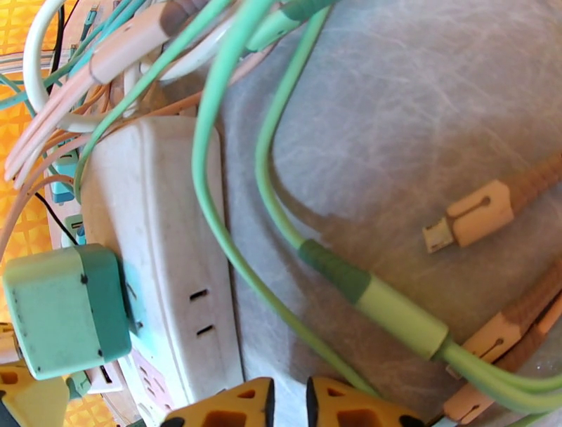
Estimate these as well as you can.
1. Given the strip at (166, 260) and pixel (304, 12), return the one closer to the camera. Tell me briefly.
Pixel (304, 12) is closer.
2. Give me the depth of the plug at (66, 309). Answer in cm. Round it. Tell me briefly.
The plug at (66, 309) sits about 7 centimetres away.
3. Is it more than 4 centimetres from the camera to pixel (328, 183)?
Yes
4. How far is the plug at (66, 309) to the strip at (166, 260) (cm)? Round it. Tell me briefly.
It comes to 4 centimetres.
